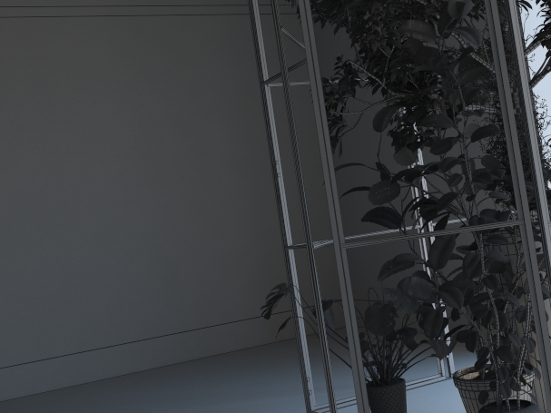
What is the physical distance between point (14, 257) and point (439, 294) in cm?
570

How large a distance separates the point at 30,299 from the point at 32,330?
312mm

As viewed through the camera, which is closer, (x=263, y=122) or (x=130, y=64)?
(x=130, y=64)

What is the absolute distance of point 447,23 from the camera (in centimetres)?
312

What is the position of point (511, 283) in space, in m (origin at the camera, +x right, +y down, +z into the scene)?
(1.27, 0.42, 4.31)

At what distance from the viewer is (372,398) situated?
4261 millimetres

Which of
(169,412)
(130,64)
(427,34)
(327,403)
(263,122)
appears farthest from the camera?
(263,122)

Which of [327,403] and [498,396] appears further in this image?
[327,403]

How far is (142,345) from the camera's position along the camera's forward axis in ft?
27.8

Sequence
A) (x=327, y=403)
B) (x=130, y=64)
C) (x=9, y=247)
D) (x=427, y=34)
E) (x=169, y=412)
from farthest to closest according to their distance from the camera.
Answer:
(x=130, y=64) → (x=9, y=247) → (x=169, y=412) → (x=327, y=403) → (x=427, y=34)

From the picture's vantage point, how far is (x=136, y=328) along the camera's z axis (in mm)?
8456

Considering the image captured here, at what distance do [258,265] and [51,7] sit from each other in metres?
3.53

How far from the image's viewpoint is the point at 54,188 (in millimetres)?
8222

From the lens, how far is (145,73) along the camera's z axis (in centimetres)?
872

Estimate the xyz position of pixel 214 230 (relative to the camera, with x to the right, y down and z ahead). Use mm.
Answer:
(-669, 259, 8901)

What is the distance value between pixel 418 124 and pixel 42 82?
5286 millimetres

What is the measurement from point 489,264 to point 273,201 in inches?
210

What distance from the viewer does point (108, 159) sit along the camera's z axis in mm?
8471

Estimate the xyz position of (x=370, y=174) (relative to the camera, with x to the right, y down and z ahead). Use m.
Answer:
(1.03, -0.35, 8.70)

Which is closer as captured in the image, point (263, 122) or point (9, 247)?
point (9, 247)

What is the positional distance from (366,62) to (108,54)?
4840 millimetres

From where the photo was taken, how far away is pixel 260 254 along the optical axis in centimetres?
911

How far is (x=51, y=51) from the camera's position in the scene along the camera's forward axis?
8.32 meters
